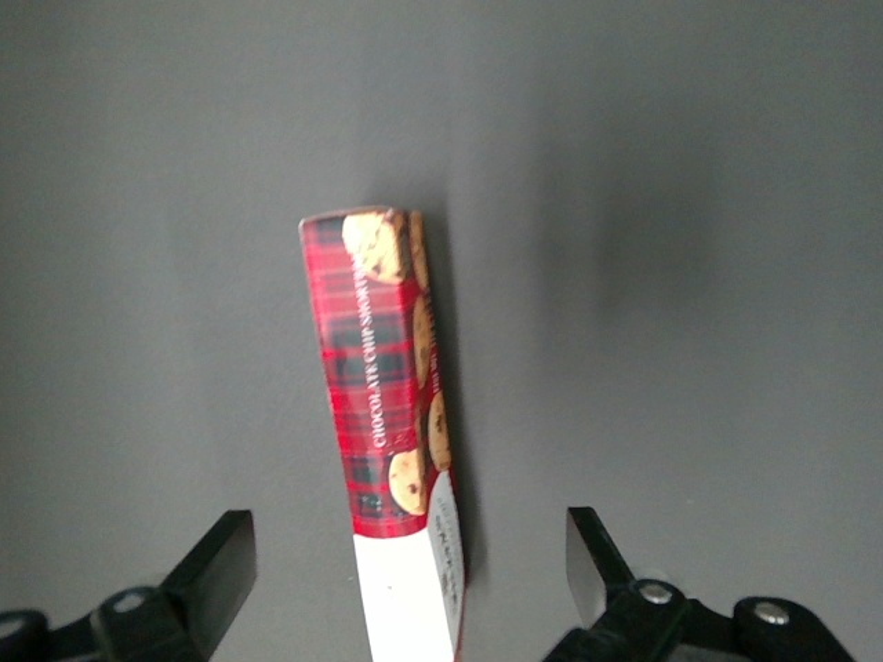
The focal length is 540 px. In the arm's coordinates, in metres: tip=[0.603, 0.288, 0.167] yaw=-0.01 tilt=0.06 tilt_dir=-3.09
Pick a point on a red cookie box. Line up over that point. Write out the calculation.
Red cookie box: at (391, 414)
Where the gripper would land: (436, 394)
Gap right in the image ≈ -0.016 m
Gap up in the image ≈ 0.008 m (measured parallel to the ground, though from here the point appears below the landing spot)
Image right, in the arm's axes = (cos(yaw), sin(yaw)) = (cos(-0.01), sin(-0.01)) = (1.000, -0.010)
Image up, in the arm's axes = (-sin(yaw), cos(yaw)) = (0.010, 1.000)
Move = gap right · image right + gap up · image up = -0.016 · (1.000, -0.010) + 0.008 · (0.010, 1.000) = (-0.016, 0.008) m
Target = tip + move = (0.603, 0.288) + (-0.016, 0.008) = (0.587, 0.296) m
Length of the move = √((-0.016)² + 0.008²) = 0.018 m
Lined up before moving (within 0.02 m)? 0.018 < 0.02, so yes
